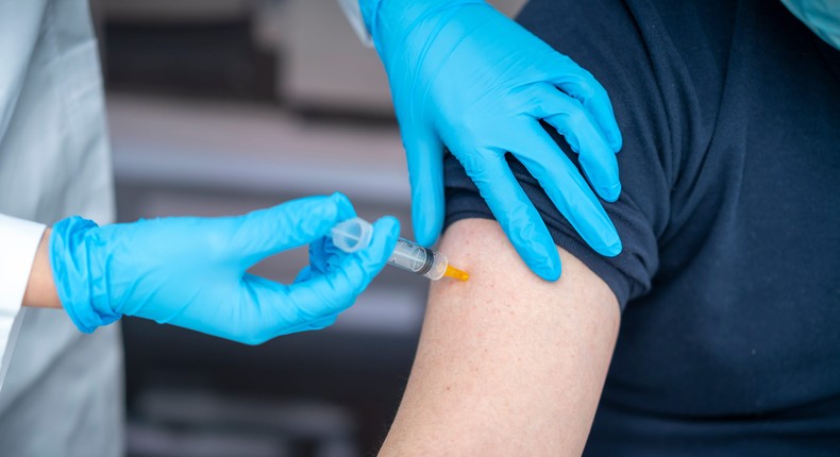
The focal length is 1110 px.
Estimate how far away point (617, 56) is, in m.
0.67
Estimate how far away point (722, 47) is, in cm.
67.4
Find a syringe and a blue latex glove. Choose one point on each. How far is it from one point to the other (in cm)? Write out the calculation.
Syringe: pixel (401, 252), depth: about 66.6 cm
Blue latex glove: pixel (216, 270), depth: about 64.0 cm
Gap in the image plane: about 10.7 cm
Depth gap = 66.6 - 64.0 = 2.6 cm
Distance = sqrt(gap in the image plane^2 + depth gap^2) = sqrt(10.7^2 + 2.6^2) = 11.0 cm
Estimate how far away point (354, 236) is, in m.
0.65
